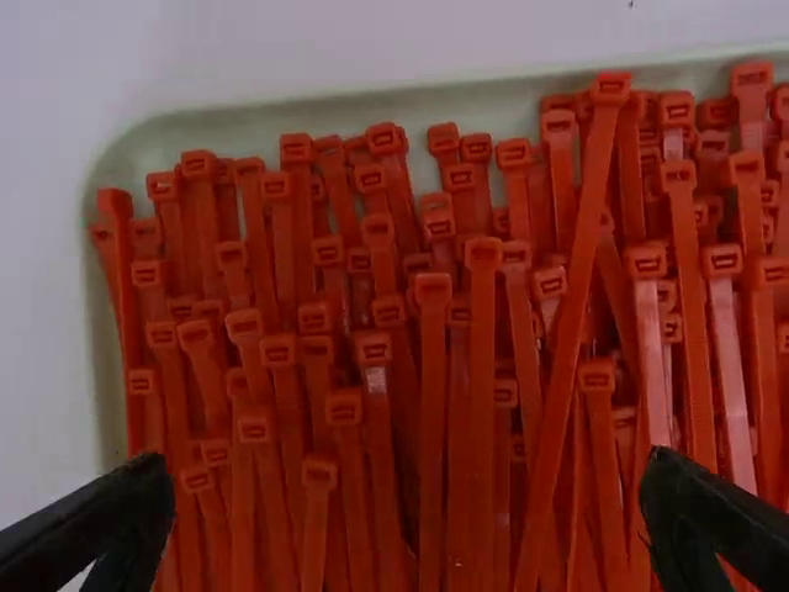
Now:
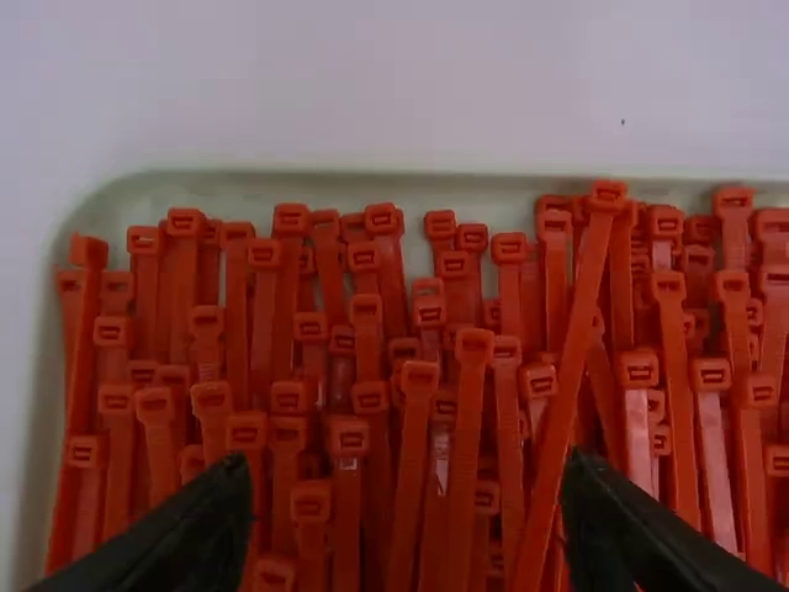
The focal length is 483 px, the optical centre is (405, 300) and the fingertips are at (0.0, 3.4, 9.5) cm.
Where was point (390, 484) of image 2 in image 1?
[415, 388]
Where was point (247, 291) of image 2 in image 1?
[265, 224]
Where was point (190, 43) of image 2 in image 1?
out of view
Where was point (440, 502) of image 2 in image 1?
[463, 400]
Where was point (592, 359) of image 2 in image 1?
[601, 256]
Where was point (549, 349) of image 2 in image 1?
[559, 250]
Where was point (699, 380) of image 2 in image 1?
[710, 267]
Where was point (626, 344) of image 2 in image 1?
[637, 238]
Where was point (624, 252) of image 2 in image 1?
[632, 145]
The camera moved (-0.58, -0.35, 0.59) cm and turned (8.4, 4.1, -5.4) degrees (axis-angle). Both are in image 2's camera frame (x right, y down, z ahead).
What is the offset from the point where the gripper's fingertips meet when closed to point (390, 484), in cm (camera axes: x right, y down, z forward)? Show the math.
Match in image 1: (415, 388)
Lens distortion: small
With the camera's turn undone = (415, 388) rotated by (-8.4, -4.1, 5.4) degrees = (368, 463)
Parallax in x = 368 − 390 = -22 px
Pixels from centre = 368 − 405 = -37 px
Depth = (focal length × move right − pixels from centre × move ahead) / parallax = (483 × (-0.58) − (-37) × 0.59) / (-22) = (-280.14 − (-21.83)) / (-22) = -258.31 / (-22) = 11.7 cm
Right of the camera = (x − centre x) × depth / focal length = (390 − 405) × 11.7 / 483 = -0.4 cm
Down from the camera = (y − centre y) × depth / focal length = (484 − 300) × 11.7 / 483 = 4.5 cm
From the fingertips = (right, down, depth) − fingertips = (-0.4, 4.5, 11.7) − (0.0, 3.4, 9.5) = (-0.4, 1.1, 2.2) cm
Would the fingertips close on that exact spot? no
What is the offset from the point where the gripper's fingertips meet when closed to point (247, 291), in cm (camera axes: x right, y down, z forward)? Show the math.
Match in image 1: (265, 224)
Lens distortion: small
With the camera's turn undone = (265, 224) rotated by (-8.4, -4.1, 5.4) degrees = (234, 280)
Parallax in x = 234 − 247 = -13 px
Pixels from centre = 234 − 405 = -171 px
Depth = (focal length × move right − pixels from centre × move ahead) / parallax = (483 × (-0.58) − (-171) × 0.59) / (-13) = (-280.14 − (-100.89)) / (-13) = -179.25 / (-13) = 13.8 cm
Right of the camera = (x − centre x) × depth / focal length = (247 − 405) × 13.8 / 483 = -4.5 cm
Down from the camera = (y − centre y) × depth / focal length = (291 − 300) × 13.8 / 483 = -0.3 cm
From the fingertips = (right, down, depth) − fingertips = (-4.5, -0.3, 13.8) − (0.0, 3.4, 9.5) = (-4.5, -3.7, 4.3) cm
Would the fingertips close on that exact spot? no
